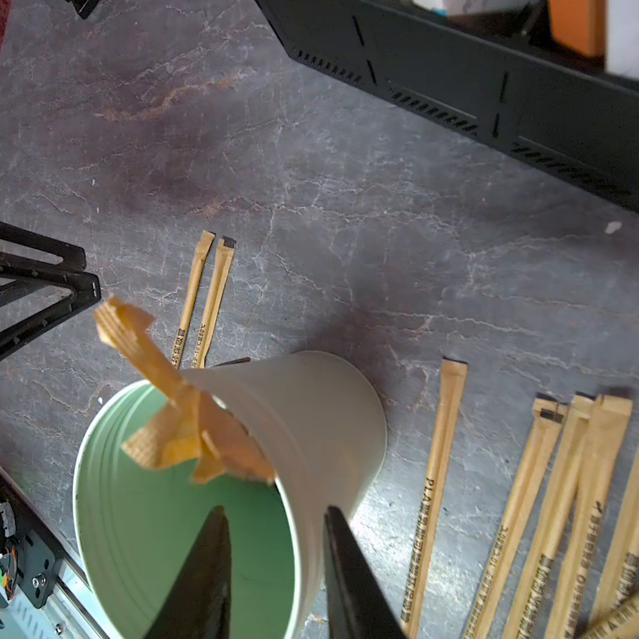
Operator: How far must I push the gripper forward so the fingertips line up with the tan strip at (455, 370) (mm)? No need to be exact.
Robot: 135 millimetres
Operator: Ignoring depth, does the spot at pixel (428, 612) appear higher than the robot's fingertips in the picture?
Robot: no
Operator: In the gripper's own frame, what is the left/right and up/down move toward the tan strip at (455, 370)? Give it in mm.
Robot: 110 millimetres to the right, 43 millimetres down
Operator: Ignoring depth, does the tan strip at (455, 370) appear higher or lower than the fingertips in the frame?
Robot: higher
